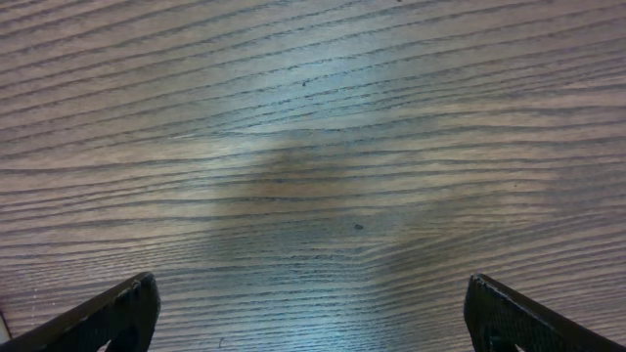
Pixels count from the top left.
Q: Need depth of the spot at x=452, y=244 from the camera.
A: 0.176m
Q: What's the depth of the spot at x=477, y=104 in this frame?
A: 0.170m
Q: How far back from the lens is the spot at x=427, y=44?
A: 0.167m
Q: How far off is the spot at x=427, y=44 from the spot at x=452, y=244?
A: 0.110m
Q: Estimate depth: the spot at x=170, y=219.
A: 0.173m
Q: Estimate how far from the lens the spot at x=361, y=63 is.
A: 0.168m
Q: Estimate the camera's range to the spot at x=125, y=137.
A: 0.169m
